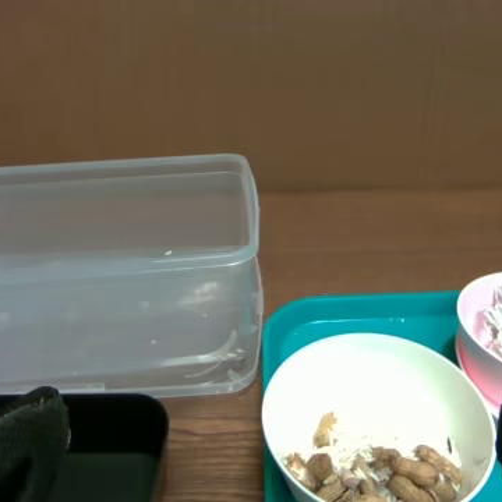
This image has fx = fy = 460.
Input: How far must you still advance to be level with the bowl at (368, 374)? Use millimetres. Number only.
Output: 155
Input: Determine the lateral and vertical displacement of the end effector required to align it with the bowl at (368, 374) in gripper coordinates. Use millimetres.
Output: 54 to the right, then 125 down
